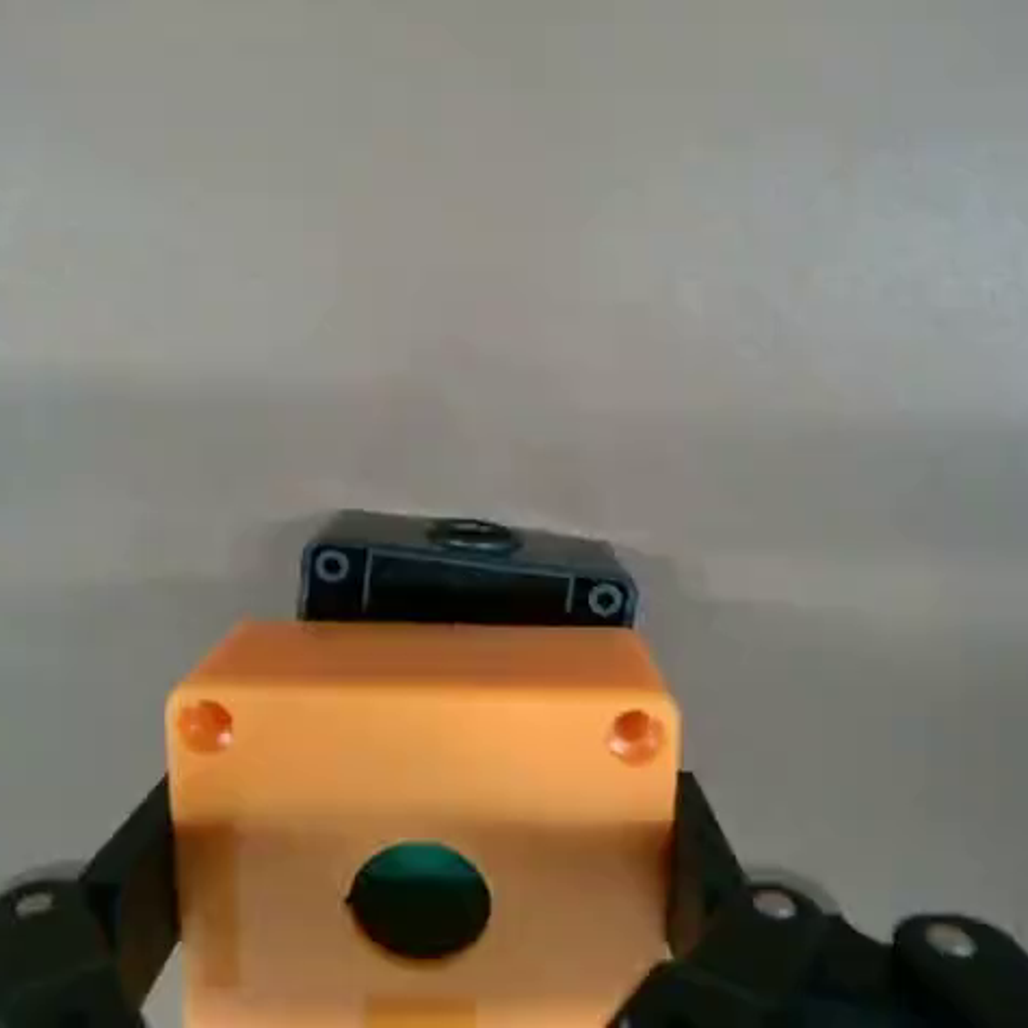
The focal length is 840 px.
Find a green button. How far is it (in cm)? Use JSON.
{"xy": [423, 894], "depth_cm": 12.8}
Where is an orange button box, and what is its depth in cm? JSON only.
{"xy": [423, 715], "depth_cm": 12.3}
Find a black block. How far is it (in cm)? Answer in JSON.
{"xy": [466, 576], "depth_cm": 17.3}
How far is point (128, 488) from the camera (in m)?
0.20
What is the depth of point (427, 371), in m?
0.20
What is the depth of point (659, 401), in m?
0.20
